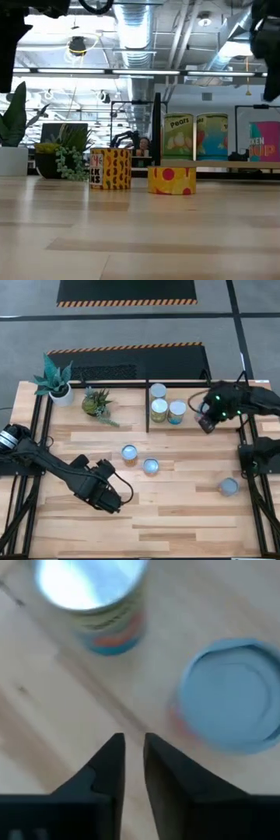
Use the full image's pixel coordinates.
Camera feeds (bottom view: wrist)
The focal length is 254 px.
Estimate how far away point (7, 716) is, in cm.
29.9
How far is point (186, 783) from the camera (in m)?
0.064
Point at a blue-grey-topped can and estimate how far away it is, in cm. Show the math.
Location: (241, 691)
Edges: (210, 742), (272, 649)
Size in pixels = sqrt((272 - 210)^2 + (742 - 649)^2) = 112 px
Physical size ≈ 6.2 cm
Distance from the camera = focal length * physical size / size in pixels = 254 * 6.2 / 112 = 14.1 cm
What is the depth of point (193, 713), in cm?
14.6
